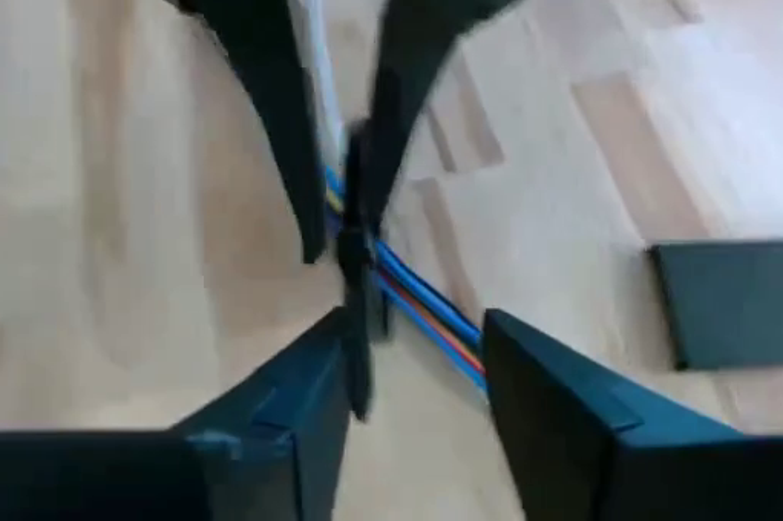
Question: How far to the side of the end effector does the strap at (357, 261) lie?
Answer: Approximately 1.6 cm to the left.

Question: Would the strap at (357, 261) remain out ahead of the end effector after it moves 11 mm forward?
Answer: yes

